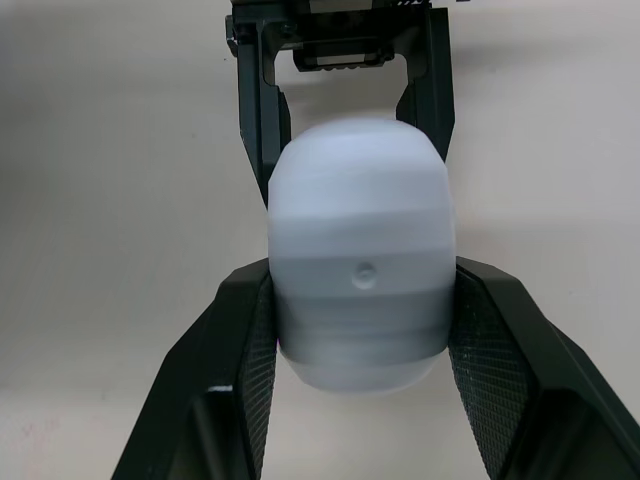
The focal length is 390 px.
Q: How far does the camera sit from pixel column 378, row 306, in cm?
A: Pixel column 378, row 306 has a depth from the camera of 8.0 cm.
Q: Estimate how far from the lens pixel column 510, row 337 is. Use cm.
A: The camera sees pixel column 510, row 337 at a depth of 6.3 cm.
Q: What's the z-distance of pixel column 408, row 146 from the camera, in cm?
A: From the viewpoint of this photo, pixel column 408, row 146 is 8.3 cm away.
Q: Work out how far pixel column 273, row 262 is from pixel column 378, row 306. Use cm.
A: Between pixel column 273, row 262 and pixel column 378, row 306, the distance is 2.4 cm.
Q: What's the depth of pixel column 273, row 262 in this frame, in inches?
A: Looking through the camera, pixel column 273, row 262 is about 3.3 in away.
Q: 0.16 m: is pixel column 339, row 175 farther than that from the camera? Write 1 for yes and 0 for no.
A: 0
